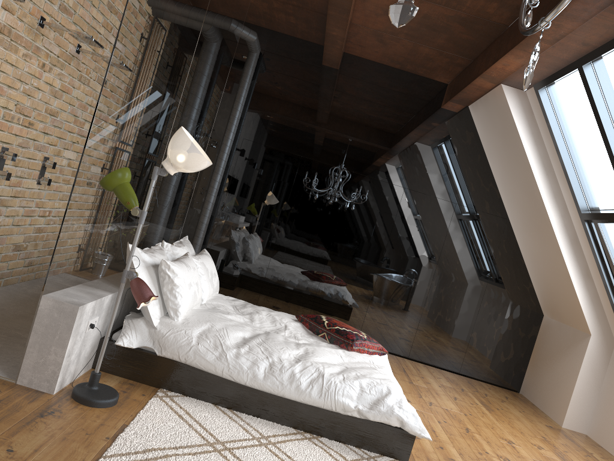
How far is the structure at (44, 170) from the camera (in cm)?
455.3
